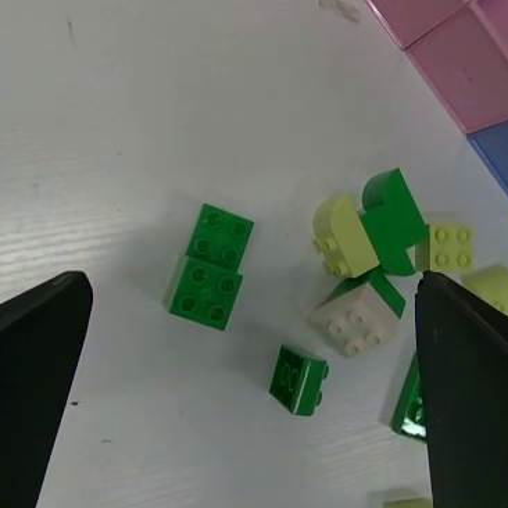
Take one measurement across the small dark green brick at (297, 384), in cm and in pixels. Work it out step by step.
Physical size ≈ 3.3 cm
Endpoints: (290, 412), (305, 354)
Apparent size = sqrt((305 - 290)^2 + (412 - 354)^2) = 60 px
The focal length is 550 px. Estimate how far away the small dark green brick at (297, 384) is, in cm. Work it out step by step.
Depth = focal length * physical size / apparent size = 550 * 3.3 / 60 = 30.2 cm
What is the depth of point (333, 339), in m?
0.33
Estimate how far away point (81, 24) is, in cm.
32.4
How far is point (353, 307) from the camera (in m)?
0.31
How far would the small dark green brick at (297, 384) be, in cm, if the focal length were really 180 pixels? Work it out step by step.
Depth = focal length * physical size / apparent size = 180 * 3.3 / 60 = 9.9 cm
